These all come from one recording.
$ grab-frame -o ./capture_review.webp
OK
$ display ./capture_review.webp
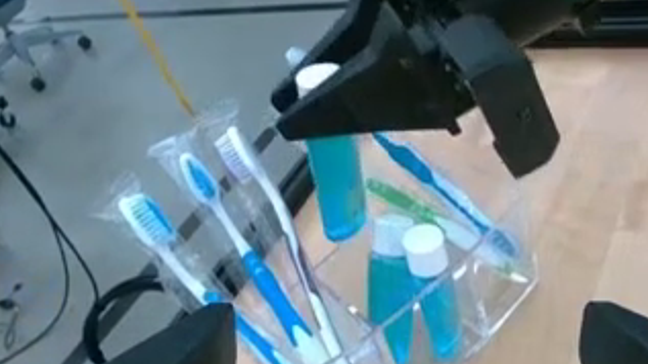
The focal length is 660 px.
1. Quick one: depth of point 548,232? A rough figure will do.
46 cm
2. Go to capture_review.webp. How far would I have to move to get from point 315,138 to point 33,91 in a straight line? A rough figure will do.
341 cm
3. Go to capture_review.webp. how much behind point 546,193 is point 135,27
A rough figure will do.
311 cm
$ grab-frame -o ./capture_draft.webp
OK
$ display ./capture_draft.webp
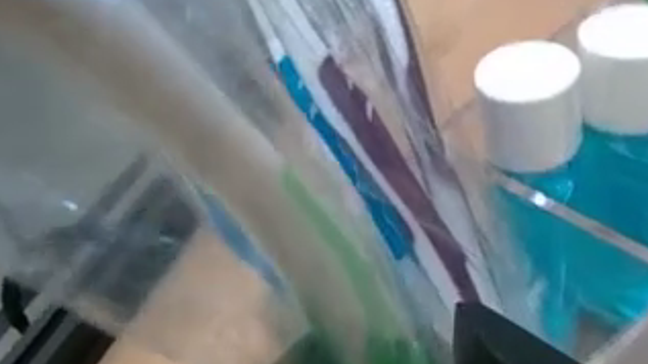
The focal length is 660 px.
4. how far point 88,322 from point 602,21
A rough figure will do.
19 cm
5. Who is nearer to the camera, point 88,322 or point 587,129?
point 587,129
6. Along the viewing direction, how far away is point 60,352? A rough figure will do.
23 cm
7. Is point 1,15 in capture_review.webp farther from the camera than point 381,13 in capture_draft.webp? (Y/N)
Y
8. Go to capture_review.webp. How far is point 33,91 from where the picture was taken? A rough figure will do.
336 cm
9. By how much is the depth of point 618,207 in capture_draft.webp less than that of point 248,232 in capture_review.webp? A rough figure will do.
22 cm
